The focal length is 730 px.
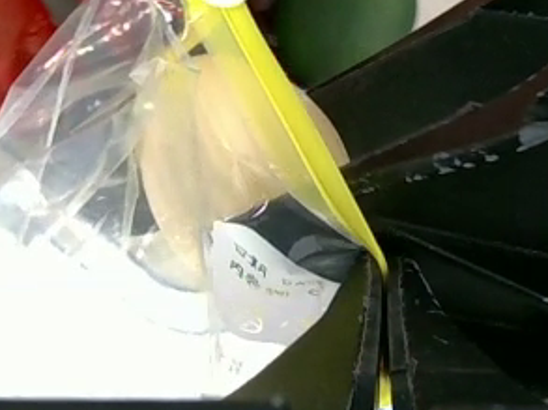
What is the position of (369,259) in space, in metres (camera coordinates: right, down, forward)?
(0.018, 0.010, 0.135)

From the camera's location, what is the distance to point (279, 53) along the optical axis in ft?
1.052

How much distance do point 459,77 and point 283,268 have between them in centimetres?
6.4

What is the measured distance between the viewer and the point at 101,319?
1.174 ft

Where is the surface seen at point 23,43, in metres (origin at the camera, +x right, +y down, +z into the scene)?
(-0.097, -0.063, 0.302)

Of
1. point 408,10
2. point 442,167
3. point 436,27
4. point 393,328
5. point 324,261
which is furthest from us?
point 408,10

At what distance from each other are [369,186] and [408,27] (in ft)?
0.612

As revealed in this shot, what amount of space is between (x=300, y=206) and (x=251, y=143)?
1.7 centimetres

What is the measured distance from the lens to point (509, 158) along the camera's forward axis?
4.99 inches

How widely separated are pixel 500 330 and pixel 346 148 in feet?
0.215

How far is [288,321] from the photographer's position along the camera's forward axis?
16.8 cm

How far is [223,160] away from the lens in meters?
0.162

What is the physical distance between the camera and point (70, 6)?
32.1 centimetres

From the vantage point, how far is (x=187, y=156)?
17.2 centimetres

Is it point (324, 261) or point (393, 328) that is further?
point (324, 261)

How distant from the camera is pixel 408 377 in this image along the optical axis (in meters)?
0.083

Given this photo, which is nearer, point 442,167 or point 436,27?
point 442,167

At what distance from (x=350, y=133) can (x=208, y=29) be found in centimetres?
5.4

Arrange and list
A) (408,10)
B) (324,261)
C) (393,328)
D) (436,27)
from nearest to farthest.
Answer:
(393,328), (324,261), (436,27), (408,10)

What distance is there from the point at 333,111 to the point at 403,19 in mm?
133

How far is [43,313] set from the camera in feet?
1.127

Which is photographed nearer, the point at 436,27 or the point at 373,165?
the point at 373,165

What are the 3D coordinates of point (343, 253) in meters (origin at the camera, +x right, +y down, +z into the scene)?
(0.014, 0.010, 0.145)
